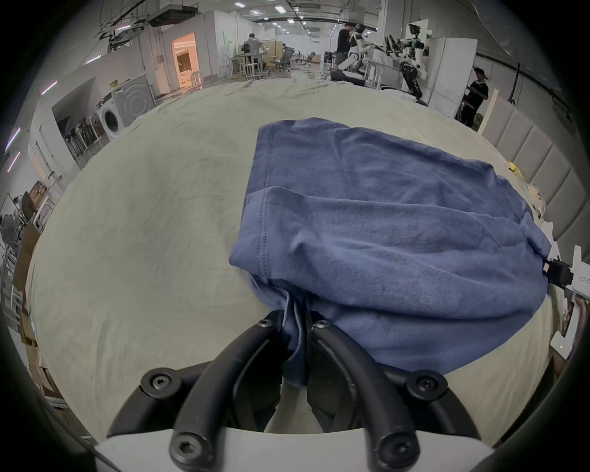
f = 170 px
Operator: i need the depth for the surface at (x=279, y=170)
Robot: around 0.153 m
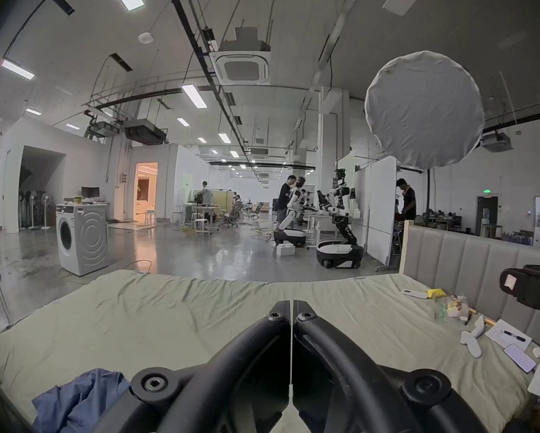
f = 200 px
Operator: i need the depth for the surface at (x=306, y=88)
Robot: around 5.930 m
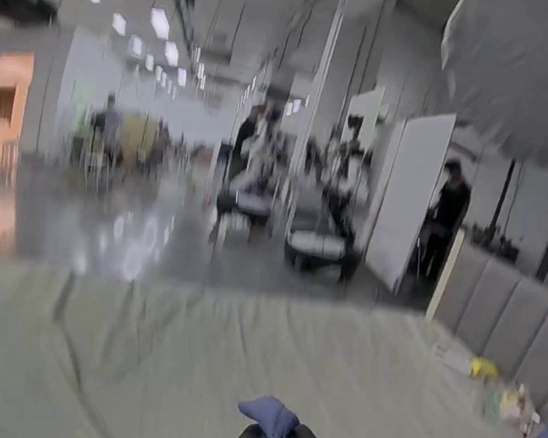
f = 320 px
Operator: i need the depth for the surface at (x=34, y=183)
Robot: around 4.157 m
